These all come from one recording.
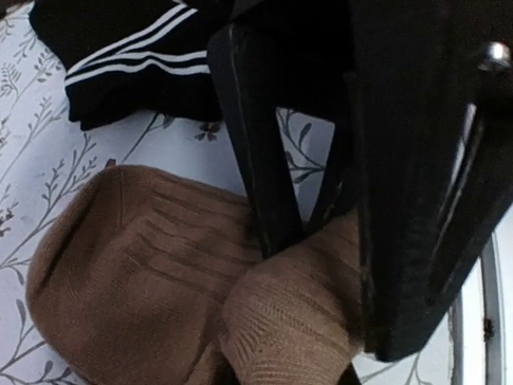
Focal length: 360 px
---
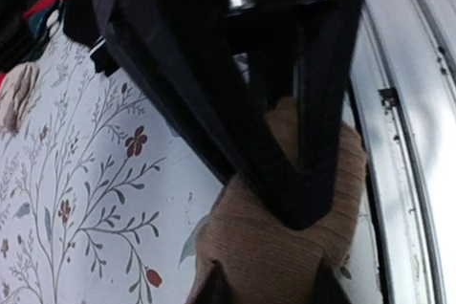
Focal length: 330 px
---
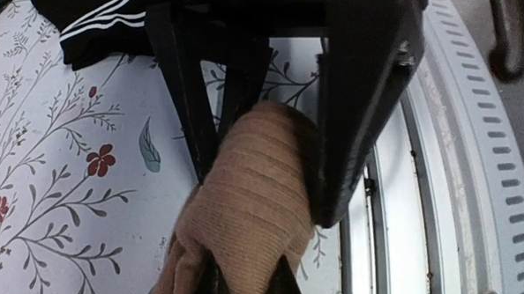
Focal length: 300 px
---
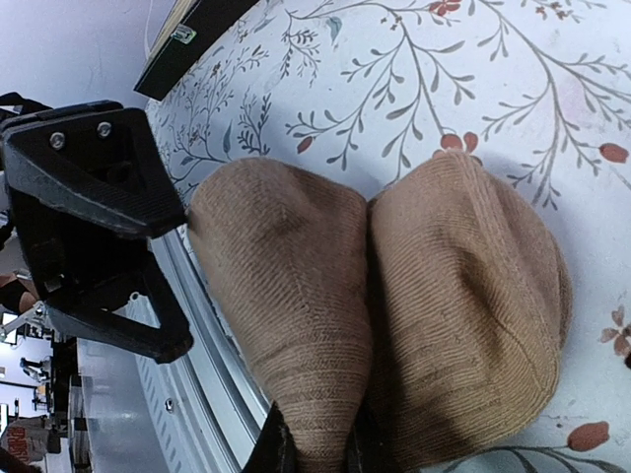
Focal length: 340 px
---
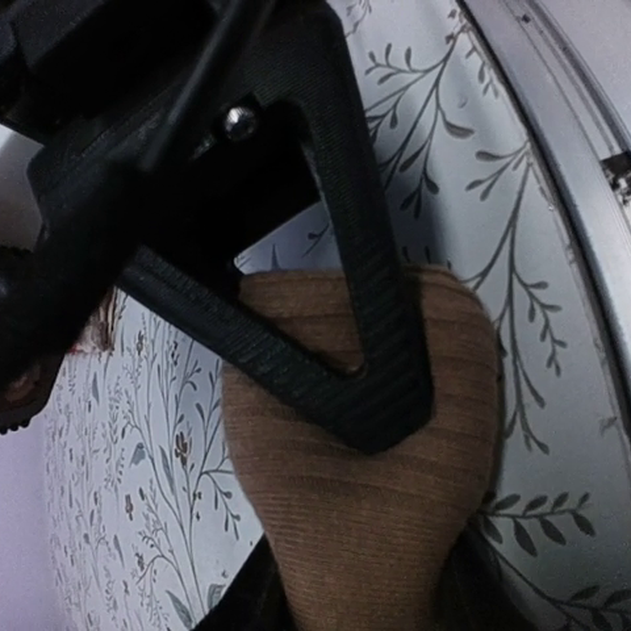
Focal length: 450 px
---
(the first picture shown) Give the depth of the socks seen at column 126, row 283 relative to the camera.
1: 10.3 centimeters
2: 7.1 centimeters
1
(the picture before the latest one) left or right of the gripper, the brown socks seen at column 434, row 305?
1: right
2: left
1
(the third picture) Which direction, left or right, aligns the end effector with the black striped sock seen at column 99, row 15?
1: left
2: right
1
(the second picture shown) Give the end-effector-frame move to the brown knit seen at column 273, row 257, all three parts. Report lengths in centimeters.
0.1 centimeters to the right, 1.9 centimeters up and 0.6 centimeters back
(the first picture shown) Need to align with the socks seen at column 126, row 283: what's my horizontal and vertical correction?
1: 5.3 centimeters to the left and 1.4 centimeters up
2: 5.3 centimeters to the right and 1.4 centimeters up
1
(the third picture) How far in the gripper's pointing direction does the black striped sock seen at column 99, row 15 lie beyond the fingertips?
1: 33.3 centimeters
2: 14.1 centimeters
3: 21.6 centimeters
2
